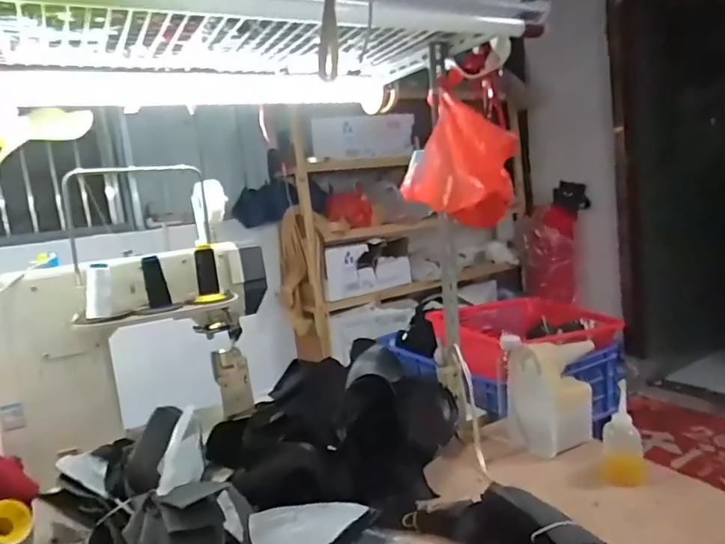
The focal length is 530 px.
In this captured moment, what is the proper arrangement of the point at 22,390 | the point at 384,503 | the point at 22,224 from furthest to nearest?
1. the point at 22,224
2. the point at 22,390
3. the point at 384,503

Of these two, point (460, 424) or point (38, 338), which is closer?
point (38, 338)

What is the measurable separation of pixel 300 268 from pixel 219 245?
1.199 metres

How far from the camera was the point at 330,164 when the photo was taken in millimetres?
2411

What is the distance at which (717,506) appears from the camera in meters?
0.759

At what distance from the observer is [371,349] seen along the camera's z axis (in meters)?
1.075

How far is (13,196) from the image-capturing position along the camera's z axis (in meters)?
2.065

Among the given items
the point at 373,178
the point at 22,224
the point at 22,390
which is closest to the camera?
the point at 22,390

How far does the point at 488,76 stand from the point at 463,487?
0.749 meters

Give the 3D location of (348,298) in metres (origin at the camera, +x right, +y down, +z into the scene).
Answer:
(-0.064, 0.123, 2.443)

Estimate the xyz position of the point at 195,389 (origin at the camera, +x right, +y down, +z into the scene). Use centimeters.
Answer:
(-48.8, 34.4, 155.0)

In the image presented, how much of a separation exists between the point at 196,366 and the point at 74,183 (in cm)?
112.0

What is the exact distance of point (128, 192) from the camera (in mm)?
2205

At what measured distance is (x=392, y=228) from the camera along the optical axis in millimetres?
2452

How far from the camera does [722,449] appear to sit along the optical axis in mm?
2080

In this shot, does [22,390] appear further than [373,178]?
No

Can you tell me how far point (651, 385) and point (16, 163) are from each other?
2939mm

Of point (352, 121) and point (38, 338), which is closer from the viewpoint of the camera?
point (38, 338)

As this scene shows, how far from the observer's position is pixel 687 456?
6.554ft

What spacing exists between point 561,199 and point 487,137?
79.96 inches

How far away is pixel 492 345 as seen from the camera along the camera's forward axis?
1.213m

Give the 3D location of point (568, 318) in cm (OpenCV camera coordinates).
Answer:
(56.9, 12.7, 146.2)

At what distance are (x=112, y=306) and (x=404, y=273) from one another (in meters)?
1.705
